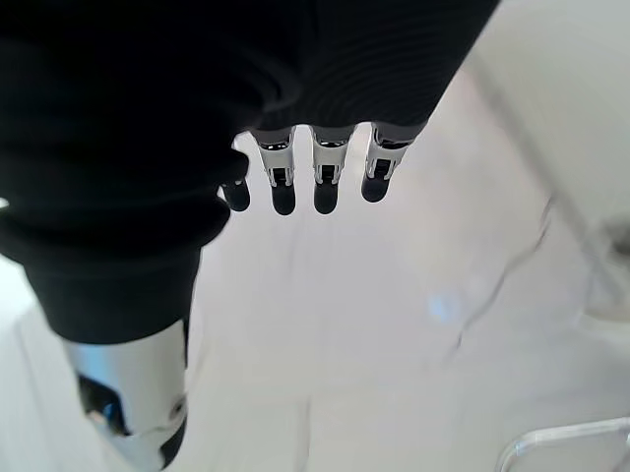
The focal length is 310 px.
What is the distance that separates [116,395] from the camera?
0.061 meters

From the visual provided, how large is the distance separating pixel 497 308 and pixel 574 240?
0.181 meters

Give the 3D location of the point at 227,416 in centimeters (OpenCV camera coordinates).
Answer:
(-14.2, 32.4, 61.3)

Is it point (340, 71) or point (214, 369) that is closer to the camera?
point (340, 71)

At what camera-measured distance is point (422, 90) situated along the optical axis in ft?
0.298

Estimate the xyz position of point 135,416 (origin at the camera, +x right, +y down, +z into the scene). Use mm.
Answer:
(-35, 35, 66)

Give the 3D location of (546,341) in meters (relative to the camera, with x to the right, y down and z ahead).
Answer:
(0.456, 0.165, 0.572)

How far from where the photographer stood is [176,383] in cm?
7.2

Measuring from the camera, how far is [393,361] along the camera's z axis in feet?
1.924

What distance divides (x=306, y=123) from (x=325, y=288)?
1.725ft

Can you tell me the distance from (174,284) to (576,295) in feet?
2.387

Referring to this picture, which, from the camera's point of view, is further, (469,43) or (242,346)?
(242,346)

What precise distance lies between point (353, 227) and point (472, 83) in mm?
369

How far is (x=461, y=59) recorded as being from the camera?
8.5cm

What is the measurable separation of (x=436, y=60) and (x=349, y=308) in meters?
0.553

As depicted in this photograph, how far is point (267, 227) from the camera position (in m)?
0.631

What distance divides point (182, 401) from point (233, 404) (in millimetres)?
600

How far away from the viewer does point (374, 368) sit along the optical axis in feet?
1.931

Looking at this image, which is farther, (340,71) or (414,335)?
(414,335)

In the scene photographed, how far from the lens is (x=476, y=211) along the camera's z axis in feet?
2.059

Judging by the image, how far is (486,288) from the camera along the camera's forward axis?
0.564m
